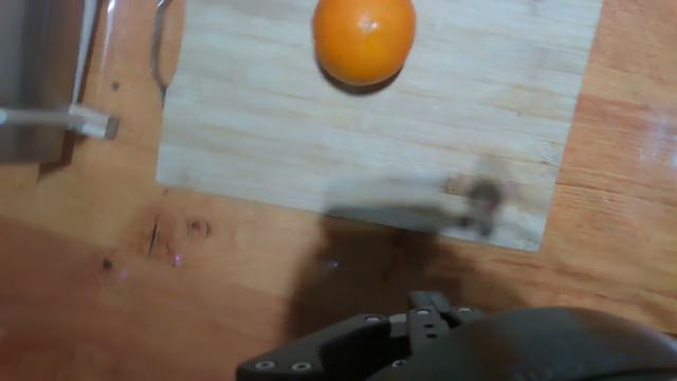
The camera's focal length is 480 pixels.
What's the range from the camera to point <117, 196>?
Answer:
43.1 cm
Measure how far point <117, 196> and point <340, 151> are from each other.
Answer:
20.5 cm
Given 20 cm, is point <188, 57> nearer the camera than that?
Answer:
no
What distance is point <452, 139> from the camera at?
Answer:
39.7 cm
How far away from the viewer does point <598, 173> sit?
Answer:
41.3 cm
Distance between point <452, 139> and point <367, 267> please
Answer:
13.6 cm
Estimate the camera's range to point <367, 267>.
Answer:
43.2 cm
